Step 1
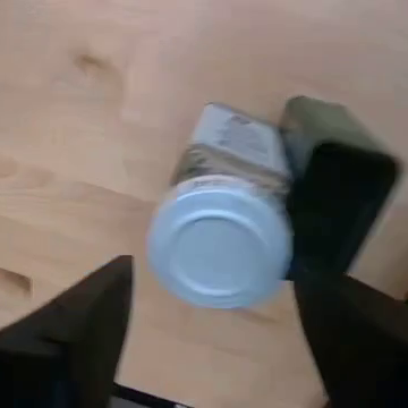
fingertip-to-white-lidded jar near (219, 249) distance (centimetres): 0.8
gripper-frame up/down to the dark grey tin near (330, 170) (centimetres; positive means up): 2.4
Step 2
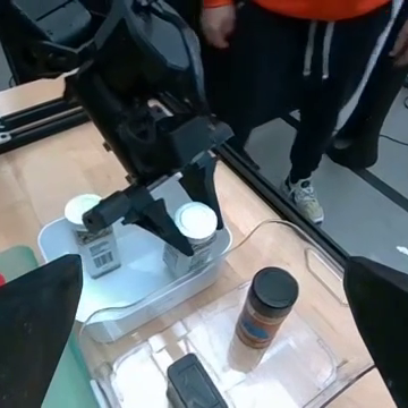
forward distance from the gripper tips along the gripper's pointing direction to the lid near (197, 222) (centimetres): 27.0
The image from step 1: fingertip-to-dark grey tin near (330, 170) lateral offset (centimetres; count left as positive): -4.0
